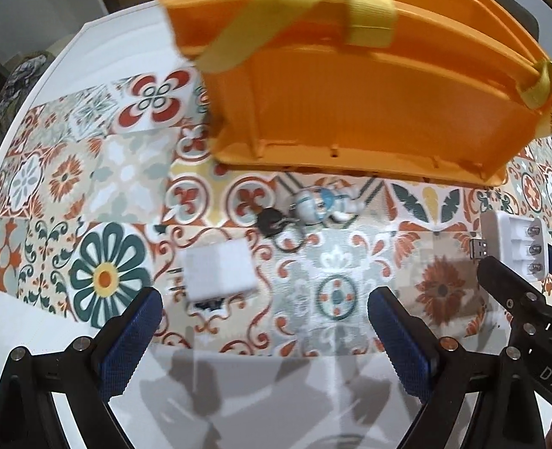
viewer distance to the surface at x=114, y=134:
23.1 cm
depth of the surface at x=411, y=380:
6.8 cm
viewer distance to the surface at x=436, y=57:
9.4 cm
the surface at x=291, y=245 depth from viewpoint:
19.2 cm
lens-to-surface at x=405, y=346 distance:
7.7 cm
